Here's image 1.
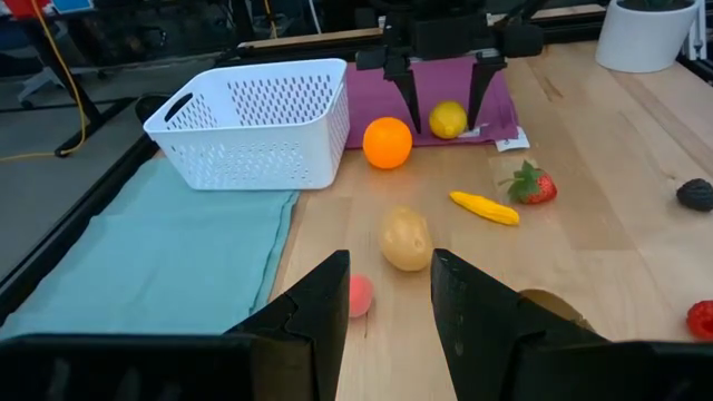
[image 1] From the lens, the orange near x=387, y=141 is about 0.366 metres away.
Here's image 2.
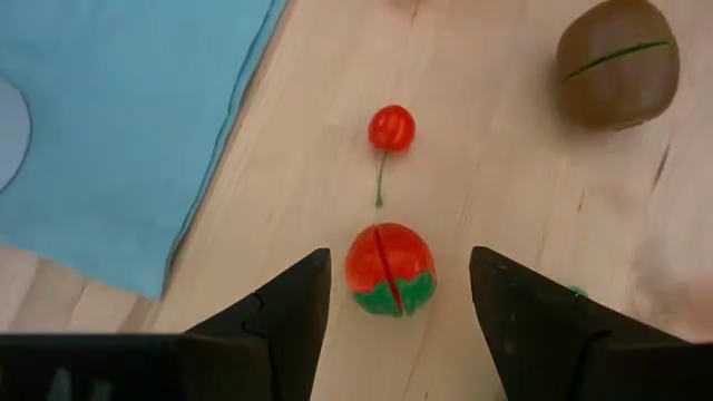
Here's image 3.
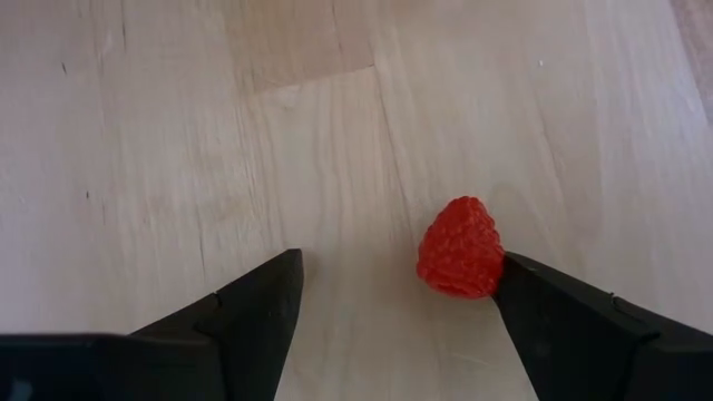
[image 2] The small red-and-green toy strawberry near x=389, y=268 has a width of 0.040 metres.
